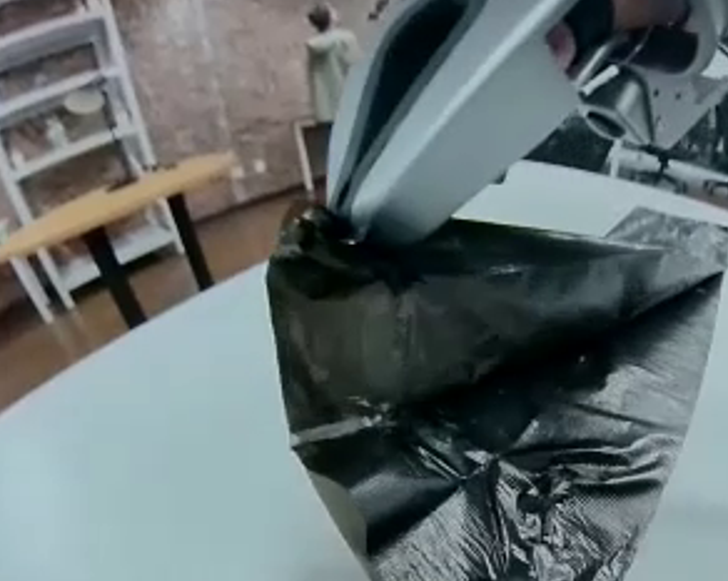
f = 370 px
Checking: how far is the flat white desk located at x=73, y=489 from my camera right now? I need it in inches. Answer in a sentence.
The estimated depth of the flat white desk located at x=73, y=489 from the camera is 6 in.
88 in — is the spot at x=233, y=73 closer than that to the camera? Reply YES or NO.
NO.
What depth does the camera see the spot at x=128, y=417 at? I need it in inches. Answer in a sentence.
The camera sees the spot at x=128, y=417 at a depth of 7 in.
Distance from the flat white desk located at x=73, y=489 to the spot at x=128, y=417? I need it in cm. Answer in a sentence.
Measured point to point, the spot at x=128, y=417 and the flat white desk located at x=73, y=489 are 5 cm apart.
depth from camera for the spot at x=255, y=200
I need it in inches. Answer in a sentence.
Along the camera's viewing axis, the spot at x=255, y=200 is 152 in out.
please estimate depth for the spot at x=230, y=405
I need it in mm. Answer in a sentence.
The z-distance from the camera to the spot at x=230, y=405 is 184 mm.
